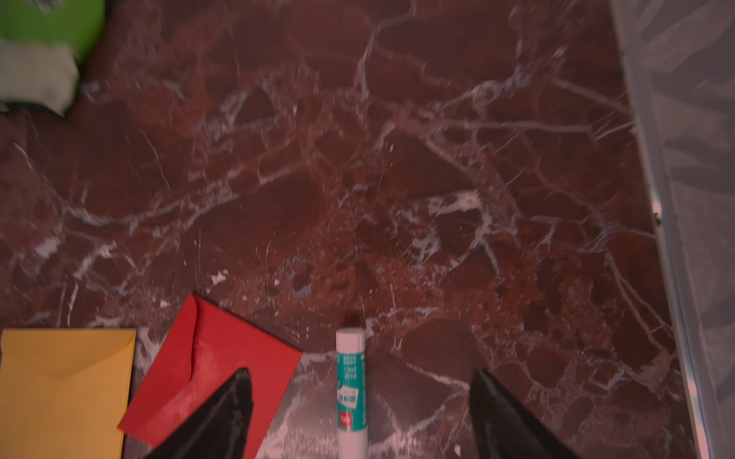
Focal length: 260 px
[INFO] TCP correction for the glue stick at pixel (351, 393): 0 in to the left, 4 in down
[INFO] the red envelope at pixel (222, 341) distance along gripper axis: 4 in
